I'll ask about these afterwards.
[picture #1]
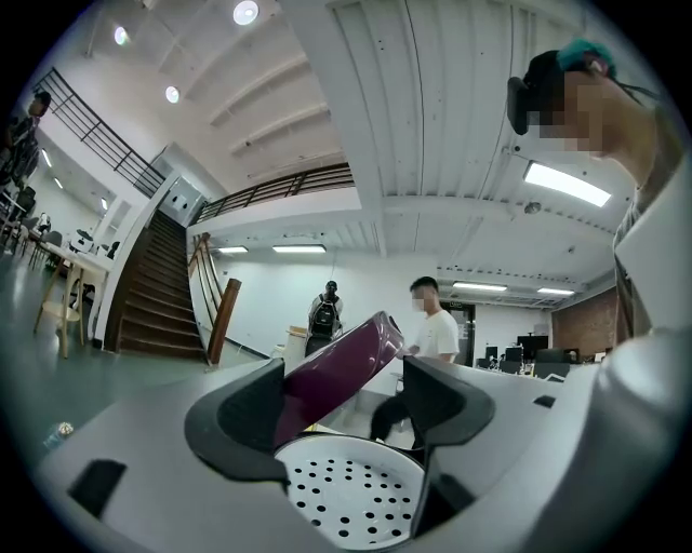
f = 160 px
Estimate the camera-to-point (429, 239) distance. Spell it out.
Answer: Two hundred fifty-six centimetres.
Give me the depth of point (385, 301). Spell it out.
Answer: Two hundred seventy-eight centimetres.
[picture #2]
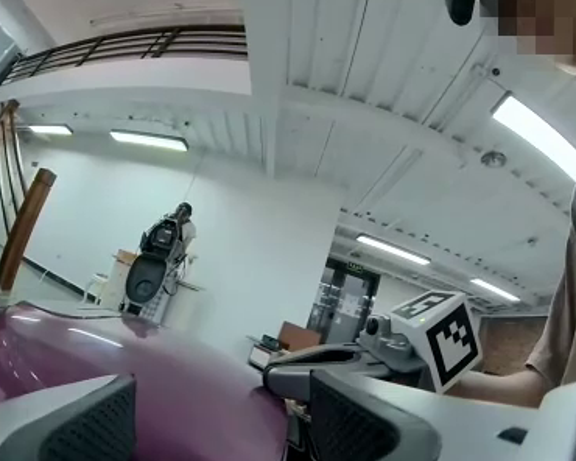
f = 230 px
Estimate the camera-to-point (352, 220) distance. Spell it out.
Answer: Three hundred ninety-seven centimetres.
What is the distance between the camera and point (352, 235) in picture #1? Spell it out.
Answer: Two hundred ninety-seven centimetres.
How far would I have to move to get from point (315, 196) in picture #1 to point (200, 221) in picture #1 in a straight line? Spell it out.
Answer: Four hundred thirty-eight centimetres.
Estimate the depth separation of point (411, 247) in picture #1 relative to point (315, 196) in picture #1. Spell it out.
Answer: Fifty-seven centimetres.
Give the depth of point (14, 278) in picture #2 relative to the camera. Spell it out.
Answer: One hundred twenty-seven centimetres.
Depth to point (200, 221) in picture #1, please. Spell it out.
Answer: Three hundred ninety-three centimetres.
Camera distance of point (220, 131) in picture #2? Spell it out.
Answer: Two hundred seventy-seven centimetres.
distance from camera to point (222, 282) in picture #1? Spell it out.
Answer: Four hundred twenty-three centimetres.
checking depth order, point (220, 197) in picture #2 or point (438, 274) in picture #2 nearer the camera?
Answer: Point (220, 197) in picture #2.
